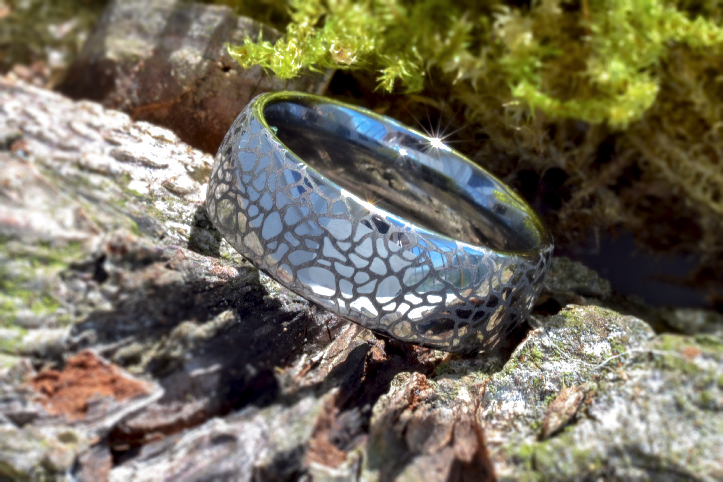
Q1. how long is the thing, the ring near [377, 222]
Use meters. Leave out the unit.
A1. 0.022

